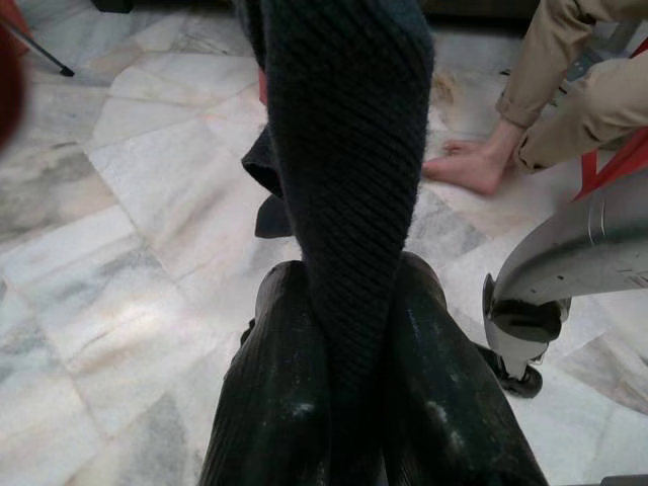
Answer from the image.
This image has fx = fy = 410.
- If I drew a straight line from the point at <558, 122> to the point at <87, 134>, how long would it be in millimeters? Just the number.
= 1193
- Camera-to-point at <372, 358> range in millimeters? Just the number.
= 64
- Roughly how far is the point at <374, 473> from the point at <60, 167> in the actual scene in millimeters? Just the number.
= 1271
- I'd like to know which is nearer the camera: the point at <579, 277> or the point at <73, 356>.
= point at <579, 277>
- How far is the point at <374, 473> from me, looking through this camera in millimeters? Just the number.
= 72
